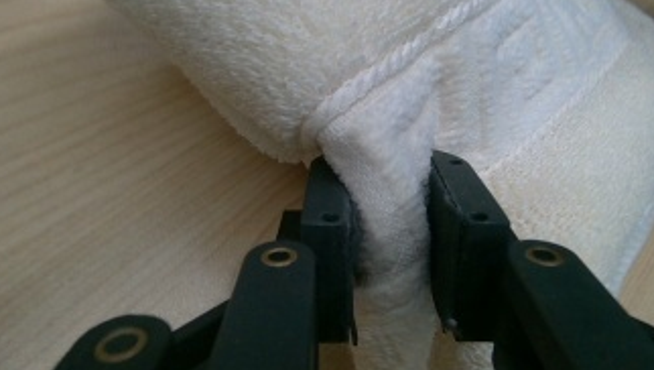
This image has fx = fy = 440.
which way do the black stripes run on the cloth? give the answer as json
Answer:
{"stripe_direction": null, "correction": "the cloth has no black stripes, it's plain white or cream"}
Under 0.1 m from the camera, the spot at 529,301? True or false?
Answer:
True.
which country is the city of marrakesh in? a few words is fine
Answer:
it's in morocco
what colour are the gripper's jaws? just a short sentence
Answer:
the jaws are black.
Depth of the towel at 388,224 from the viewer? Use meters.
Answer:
0.090
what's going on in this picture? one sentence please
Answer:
a robot gripper is pinching a fold of soft terry fabric that's lying on a wood-grain surface.
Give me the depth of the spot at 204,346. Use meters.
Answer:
0.068
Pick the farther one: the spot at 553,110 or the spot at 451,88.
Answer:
spot at 553,110
